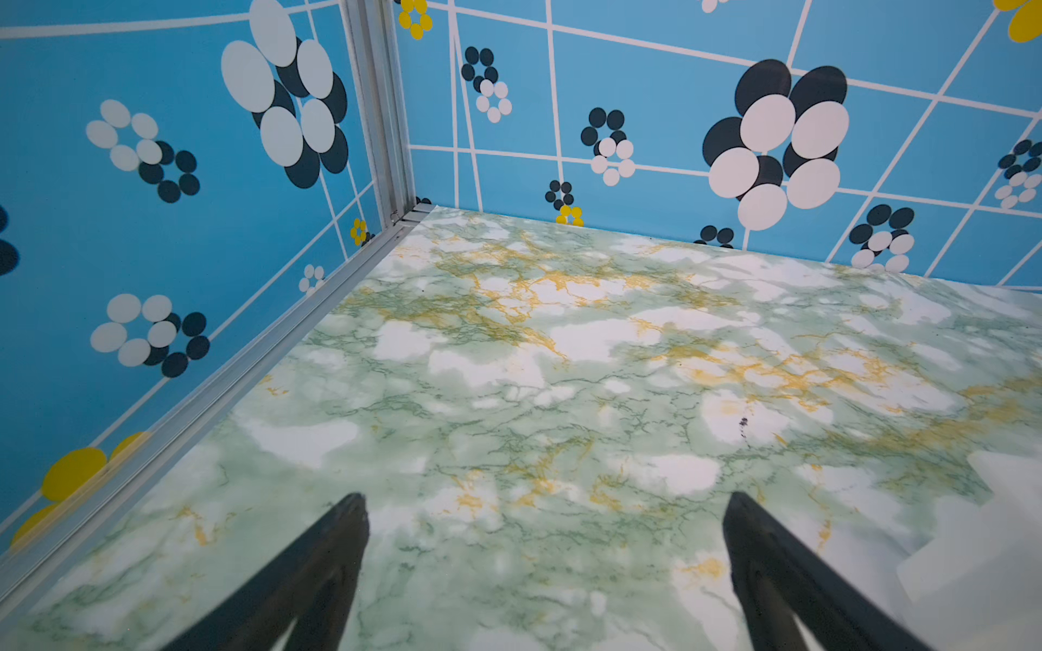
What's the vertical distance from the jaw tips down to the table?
The drop is 10.4 cm.
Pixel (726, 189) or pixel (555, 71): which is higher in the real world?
Pixel (555, 71) is higher.
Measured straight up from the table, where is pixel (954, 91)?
It's 16.6 cm up.
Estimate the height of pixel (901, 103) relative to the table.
It's 15.2 cm up.
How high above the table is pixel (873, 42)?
Its height is 19.9 cm.
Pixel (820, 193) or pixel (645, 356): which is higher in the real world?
It's pixel (820, 193).
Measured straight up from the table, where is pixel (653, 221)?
Its height is 0.0 cm.
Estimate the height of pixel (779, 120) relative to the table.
It's 12.7 cm up.
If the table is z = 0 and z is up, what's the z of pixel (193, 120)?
It's 13.5 cm up.
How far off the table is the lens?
It's 20.1 cm up.
